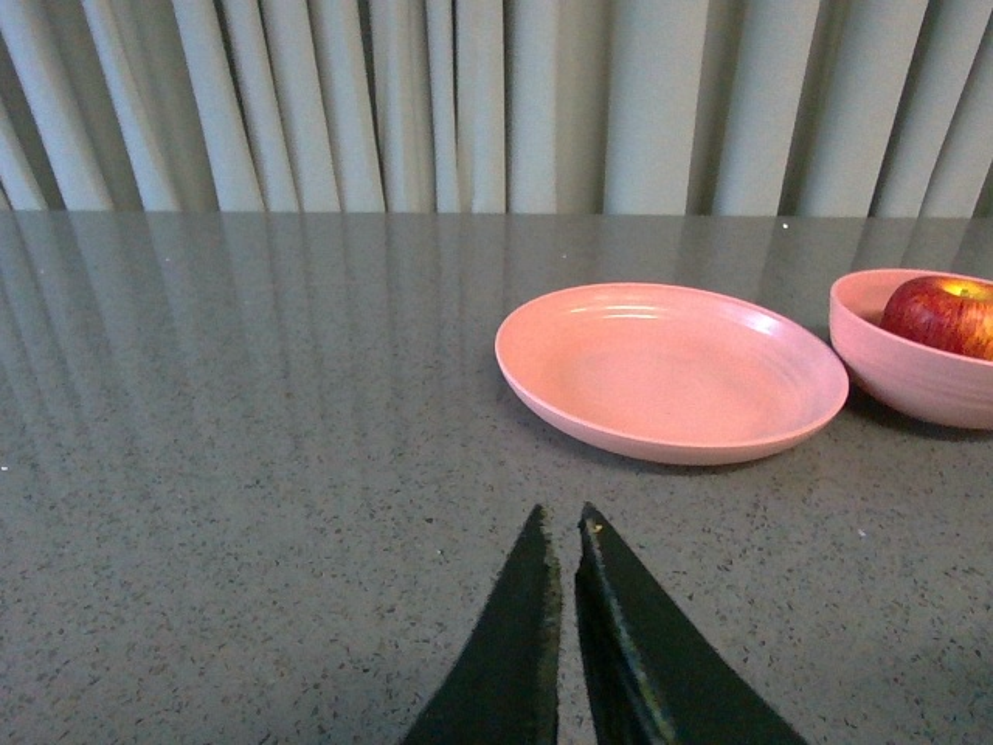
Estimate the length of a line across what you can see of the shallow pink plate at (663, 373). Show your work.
True size ≈ 18.2 cm
Opposite edges: (495, 341), (842, 406)
Size in the image = √((842 - 495)² + (406 - 341)²) = 353 px
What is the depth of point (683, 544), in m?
0.261
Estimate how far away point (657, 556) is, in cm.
25.4
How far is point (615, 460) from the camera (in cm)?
31.0
